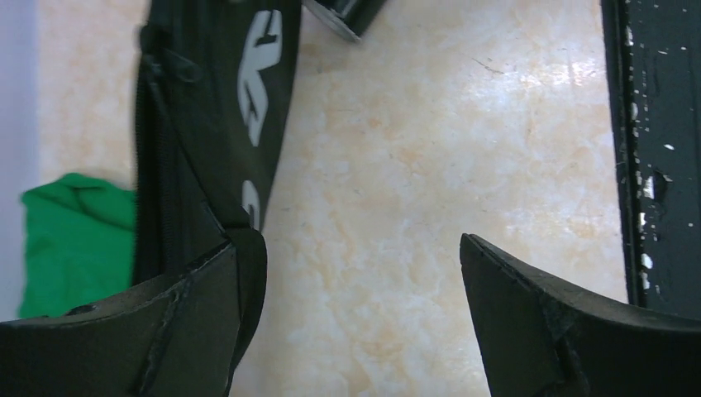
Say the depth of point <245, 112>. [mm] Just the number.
266

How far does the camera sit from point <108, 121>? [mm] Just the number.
471

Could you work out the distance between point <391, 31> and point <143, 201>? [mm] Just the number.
290

